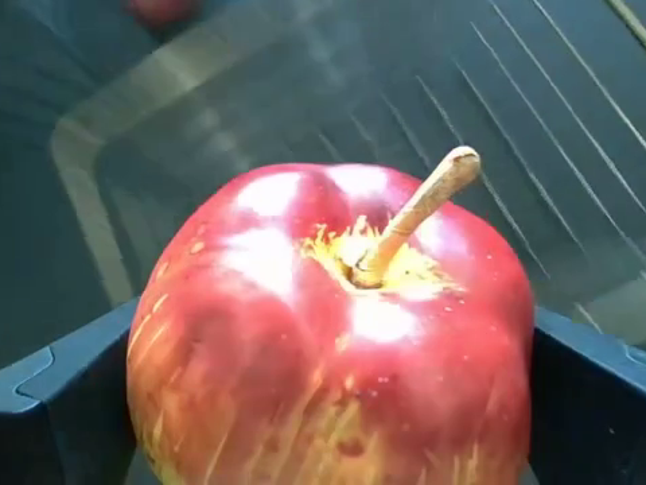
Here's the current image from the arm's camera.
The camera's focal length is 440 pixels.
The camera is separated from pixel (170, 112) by 40.3 centimeters.
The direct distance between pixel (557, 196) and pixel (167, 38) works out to 37.6 centimeters.
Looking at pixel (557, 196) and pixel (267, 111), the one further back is pixel (267, 111).
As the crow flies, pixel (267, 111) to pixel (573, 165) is 24.7 centimeters.
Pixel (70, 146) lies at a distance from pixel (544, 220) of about 42.9 centimeters.
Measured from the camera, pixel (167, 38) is 42.0 centimeters away.
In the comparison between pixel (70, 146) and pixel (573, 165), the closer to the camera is pixel (573, 165).
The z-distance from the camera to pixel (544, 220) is 32.6 centimeters.
